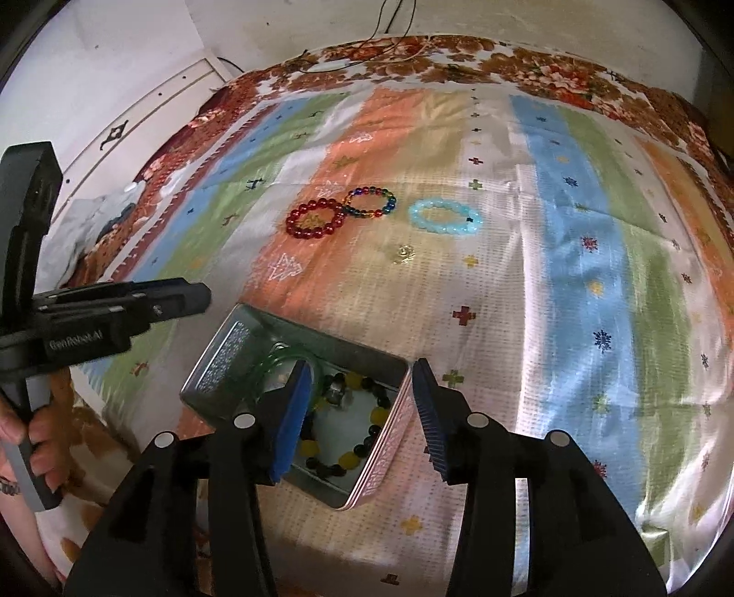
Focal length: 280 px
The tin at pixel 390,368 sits 0.171 m from the camera.
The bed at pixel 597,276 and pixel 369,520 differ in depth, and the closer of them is pixel 369,520.
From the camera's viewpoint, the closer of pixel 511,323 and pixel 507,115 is pixel 511,323.
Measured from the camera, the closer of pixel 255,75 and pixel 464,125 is pixel 464,125.
